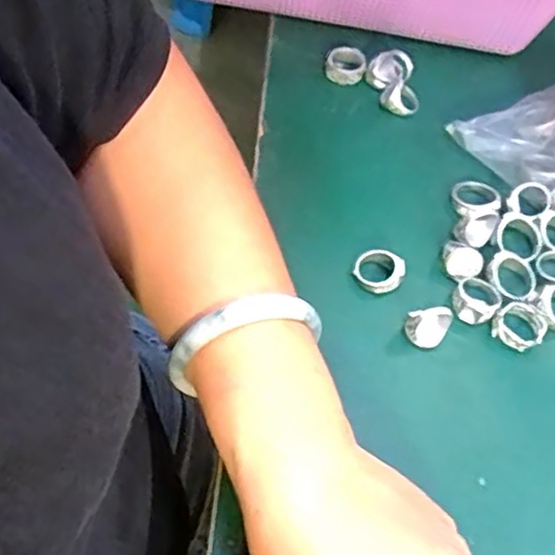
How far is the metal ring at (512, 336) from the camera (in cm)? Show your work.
Endpoints: (496, 312), (542, 341)
Real size ~ 2.8 cm
Size in the image = sqrt((542 - 496)**2 + (341 - 312)**2) = 54 px
Focal length ~ 660 px
Depth = focal length * real size / size in the image = 660 * 2.8 / 54 = 34.2 cm
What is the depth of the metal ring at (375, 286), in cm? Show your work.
Endpoints: (351, 271), (406, 271)
Real size ~ 2.9 cm
Size in the image = 406 - 351 = 55 px
Depth = focal length * real size / size in the image = 660 * 2.9 / 55 = 34.8 cm
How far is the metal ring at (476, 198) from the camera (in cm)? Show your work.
Endpoints: (450, 198), (501, 198)
Real size ~ 3.0 cm
Size in the image = 501 - 450 = 51 px
Depth = focal length * real size / size in the image = 660 * 3.0 / 51 = 38.8 cm
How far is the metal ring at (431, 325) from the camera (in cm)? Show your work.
Endpoints: (403, 324), (451, 324)
Real size ~ 2.4 cm
Size in the image = 451 - 403 = 48 px
Depth = focal length * real size / size in the image = 660 * 2.4 / 48 = 33.0 cm
